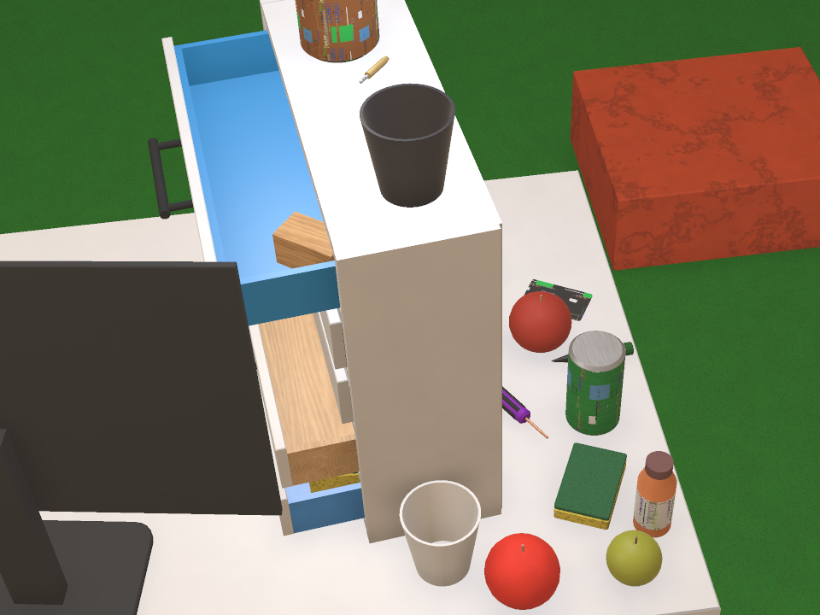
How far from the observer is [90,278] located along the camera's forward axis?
1.184m

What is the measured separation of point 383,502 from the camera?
1.511m

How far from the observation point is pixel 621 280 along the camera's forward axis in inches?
118.29

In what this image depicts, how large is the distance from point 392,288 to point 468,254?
7.8 cm

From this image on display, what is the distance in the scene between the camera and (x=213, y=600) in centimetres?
151.2

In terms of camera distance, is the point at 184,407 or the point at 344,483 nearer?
the point at 184,407

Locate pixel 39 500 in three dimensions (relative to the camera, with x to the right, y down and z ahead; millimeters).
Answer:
(-384, 200, 1416)

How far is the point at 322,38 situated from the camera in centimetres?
145.0

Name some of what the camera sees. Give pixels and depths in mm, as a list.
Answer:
- screwdriver [517, 410]: 1663 mm
- cup [441, 524]: 1534 mm

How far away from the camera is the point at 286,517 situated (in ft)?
5.008

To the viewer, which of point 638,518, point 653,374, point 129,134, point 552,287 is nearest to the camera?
point 638,518

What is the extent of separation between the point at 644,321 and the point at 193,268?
1.873m

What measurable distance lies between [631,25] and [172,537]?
253.4 cm

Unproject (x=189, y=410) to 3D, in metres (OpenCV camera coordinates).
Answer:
(-0.211, 0.098, 1.301)

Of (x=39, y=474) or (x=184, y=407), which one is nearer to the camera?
(x=184, y=407)

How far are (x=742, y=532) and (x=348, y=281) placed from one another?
4.849 ft

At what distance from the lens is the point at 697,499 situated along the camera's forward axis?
8.438 ft

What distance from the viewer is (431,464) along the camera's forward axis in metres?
1.485
